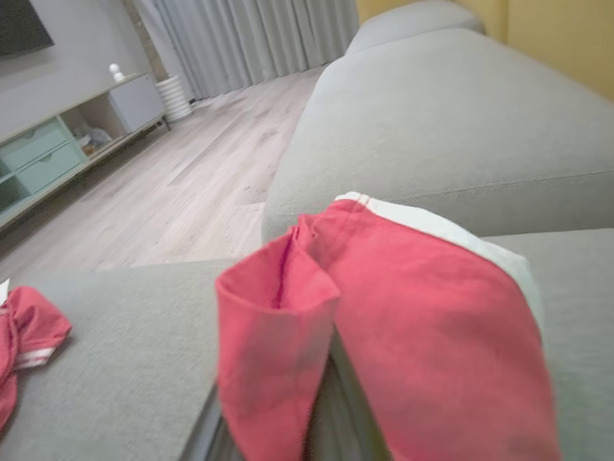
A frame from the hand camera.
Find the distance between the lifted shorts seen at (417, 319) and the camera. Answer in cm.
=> about 11.0 cm
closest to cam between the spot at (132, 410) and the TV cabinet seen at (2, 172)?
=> the spot at (132, 410)
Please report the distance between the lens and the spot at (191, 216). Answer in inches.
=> about 52.2 in
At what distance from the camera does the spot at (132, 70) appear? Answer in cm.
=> about 287.7 cm
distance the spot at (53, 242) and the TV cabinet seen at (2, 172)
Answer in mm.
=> about 547 mm
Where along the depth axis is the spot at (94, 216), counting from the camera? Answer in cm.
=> about 165.4 cm
